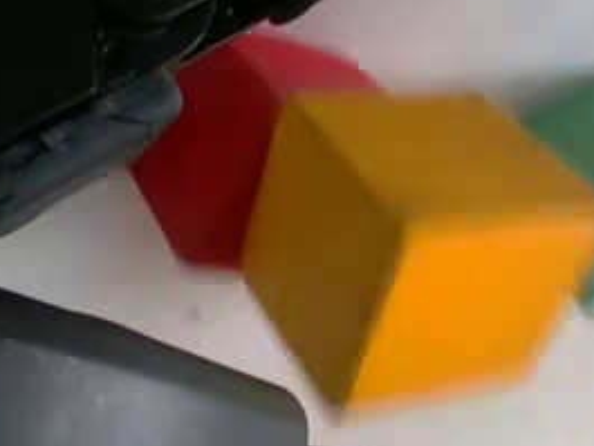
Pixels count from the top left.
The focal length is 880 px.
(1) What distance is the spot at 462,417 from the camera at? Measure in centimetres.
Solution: Around 37.6 centimetres.
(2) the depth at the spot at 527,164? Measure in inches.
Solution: Around 6.9 inches.
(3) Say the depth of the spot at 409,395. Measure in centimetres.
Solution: Around 17.0 centimetres.
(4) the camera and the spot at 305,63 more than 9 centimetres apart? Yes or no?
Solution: Yes.
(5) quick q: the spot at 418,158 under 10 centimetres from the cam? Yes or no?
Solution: No.
